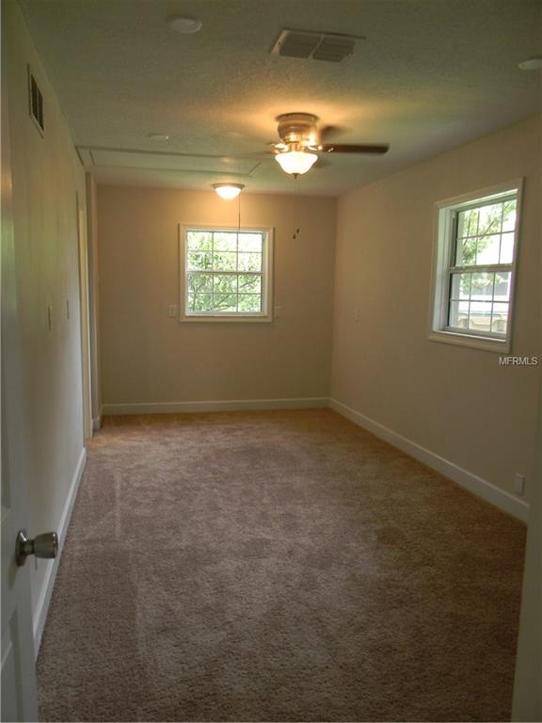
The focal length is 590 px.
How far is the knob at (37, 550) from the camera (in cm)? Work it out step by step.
Edge pixels: (15, 548), (58, 548)
Real size ≈ 8.0 cm
Size in the image = 58 - 15 = 43 px
Depth = focal length * real size / size in the image = 590 * 8.0 / 43 = 109.8 cm
